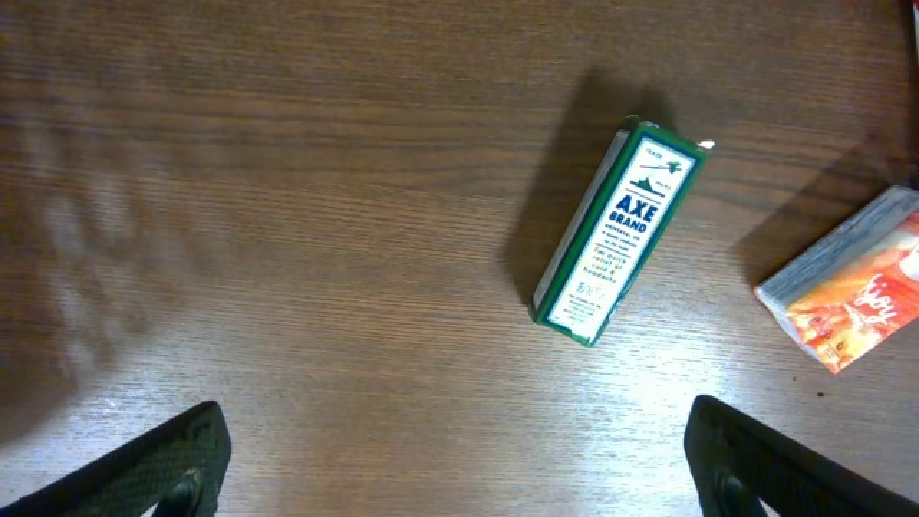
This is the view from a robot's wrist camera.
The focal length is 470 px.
Turned upside down by a half turn, would the image show the green-and-white box at (x=652, y=162) in its right half?
(A) yes
(B) no
Answer: B
Where should a robot be, right or left of the orange carton at (x=840, y=296), to pull it away from the side edge of the picture it's nearest?
(A) left
(B) right
Answer: A
